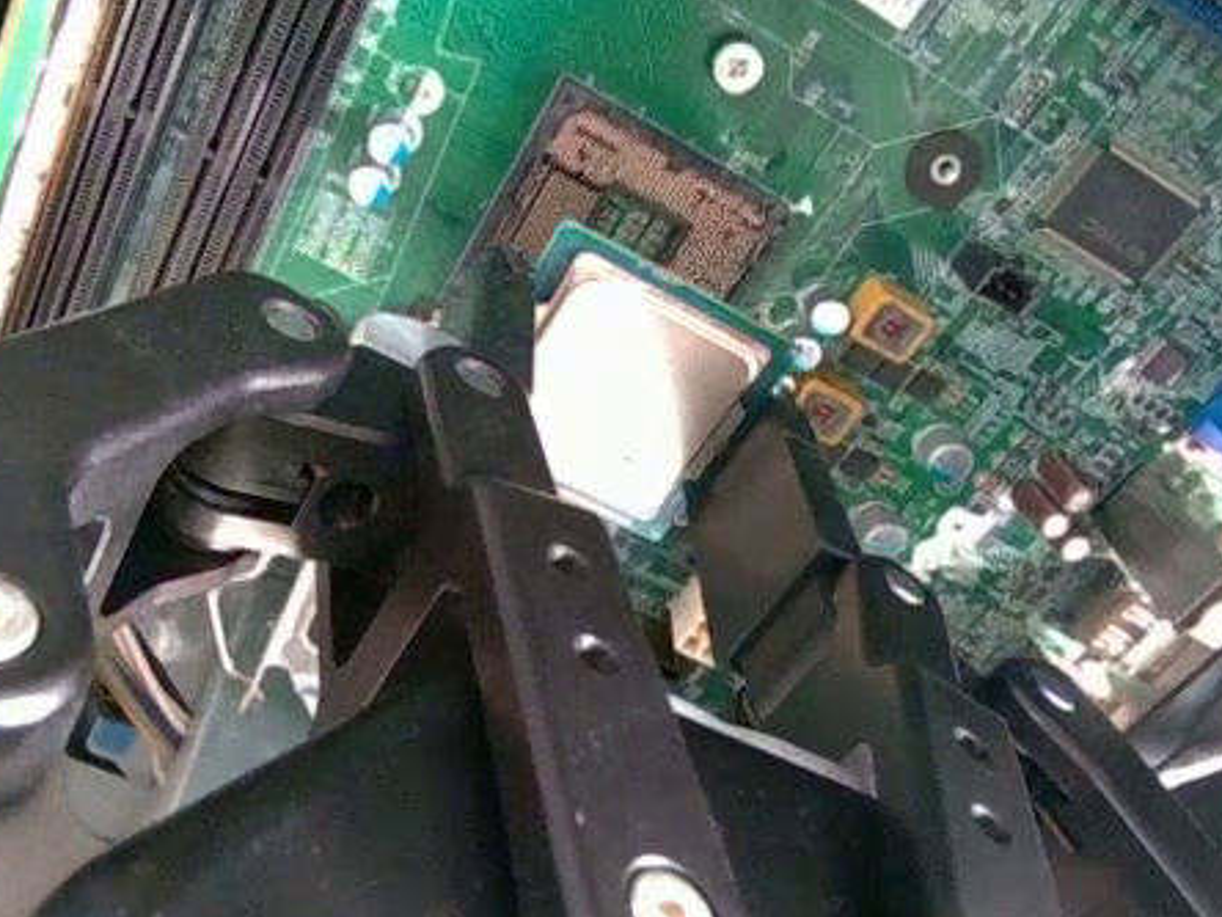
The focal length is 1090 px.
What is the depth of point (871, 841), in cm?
8.7
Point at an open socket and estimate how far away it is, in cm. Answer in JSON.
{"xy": [637, 172], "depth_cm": 16.8}
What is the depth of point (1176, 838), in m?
0.107
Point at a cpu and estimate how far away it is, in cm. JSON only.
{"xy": [631, 381], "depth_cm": 15.0}
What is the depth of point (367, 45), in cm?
16.1
